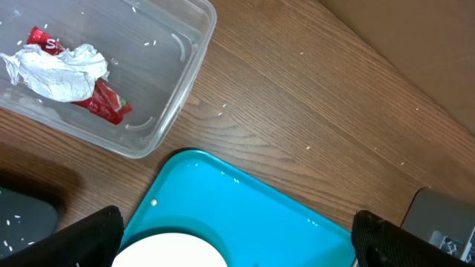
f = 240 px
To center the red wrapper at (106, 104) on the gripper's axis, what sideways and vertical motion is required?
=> The gripper should go 0.164 m to the left and 0.026 m down.
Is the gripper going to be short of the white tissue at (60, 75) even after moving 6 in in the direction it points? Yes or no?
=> Yes
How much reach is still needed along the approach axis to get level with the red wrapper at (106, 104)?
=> Approx. 0.212 m.
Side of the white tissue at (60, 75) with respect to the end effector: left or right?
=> Looks like left.
